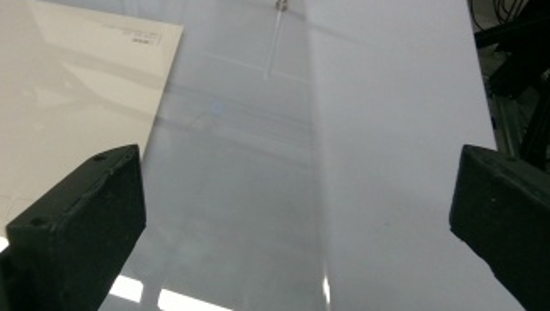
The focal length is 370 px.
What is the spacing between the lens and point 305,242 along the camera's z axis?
0.470ft

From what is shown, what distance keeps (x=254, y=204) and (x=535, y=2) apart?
1.159 m

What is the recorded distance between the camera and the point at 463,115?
0.664 feet

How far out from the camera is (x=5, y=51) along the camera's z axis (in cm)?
16.7

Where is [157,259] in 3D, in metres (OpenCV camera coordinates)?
(-0.041, 0.037, 0.129)

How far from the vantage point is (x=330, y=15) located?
0.235 meters

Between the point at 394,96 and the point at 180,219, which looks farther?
the point at 394,96

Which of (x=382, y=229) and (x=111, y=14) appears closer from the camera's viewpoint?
(x=382, y=229)

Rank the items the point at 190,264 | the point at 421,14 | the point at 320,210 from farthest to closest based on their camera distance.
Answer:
the point at 421,14 → the point at 320,210 → the point at 190,264

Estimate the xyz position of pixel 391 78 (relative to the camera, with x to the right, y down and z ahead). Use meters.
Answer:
(0.066, -0.044, 0.209)

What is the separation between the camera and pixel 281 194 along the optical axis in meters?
0.153

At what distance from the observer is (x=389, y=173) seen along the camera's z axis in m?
0.170

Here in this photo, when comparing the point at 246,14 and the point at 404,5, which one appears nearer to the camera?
the point at 246,14

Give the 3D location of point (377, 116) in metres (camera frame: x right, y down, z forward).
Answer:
(0.053, -0.020, 0.189)

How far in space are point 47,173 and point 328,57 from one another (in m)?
0.152

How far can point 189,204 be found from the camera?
0.143 metres

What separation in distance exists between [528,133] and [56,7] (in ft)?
3.378

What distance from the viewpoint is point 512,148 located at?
1062mm

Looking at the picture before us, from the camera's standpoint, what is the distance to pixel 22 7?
7.32 inches

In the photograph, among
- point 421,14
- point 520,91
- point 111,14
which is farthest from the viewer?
point 520,91

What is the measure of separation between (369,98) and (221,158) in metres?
0.089

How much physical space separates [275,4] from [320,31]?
36mm

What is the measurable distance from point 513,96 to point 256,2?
1.220 metres
